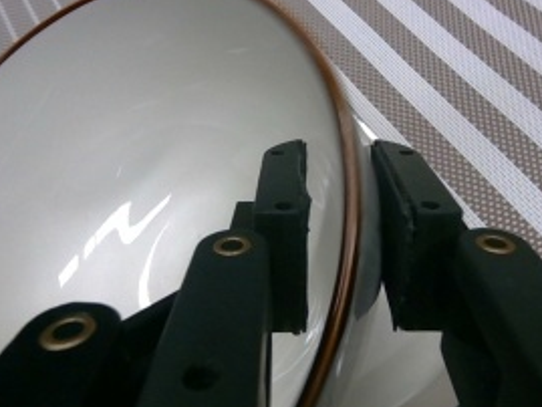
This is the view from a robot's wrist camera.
what depth is the striped placemat near 538,105 at
A rough figure will do. Use a full sentence.
Relative to the camera, the striped placemat near 538,105 sits at a depth of 0.15 m.
what depth is the surface at 236,397 at
A rough figure will do. Use a full sentence.
Relative to the camera, the surface at 236,397 sits at a depth of 0.05 m.
what depth is the surface at 424,287 at
A rough figure will do. Use a full sentence.
Relative to the camera, the surface at 424,287 sits at a depth of 0.08 m.
what depth is the surface at 403,293 at
A rough figure will do. Use a full sentence.
Relative to the camera, the surface at 403,293 sits at a depth of 0.08 m.
what depth is the surface at 285,283 at
A rough figure will do. Use a full sentence.
Relative to the camera, the surface at 285,283 sits at a depth of 0.08 m.
what depth is the surface at 456,127 at
A rough figure will do. Use a full sentence.
Relative to the camera, the surface at 456,127 sits at a depth of 0.16 m.
Estimate how far the striped placemat near 538,105 lies from the surface at 285,283 in the physical scene. A rough figure will do. Reply in plain English.
Straight-line distance, the surface at 285,283 to the striped placemat near 538,105: 0.13 m.
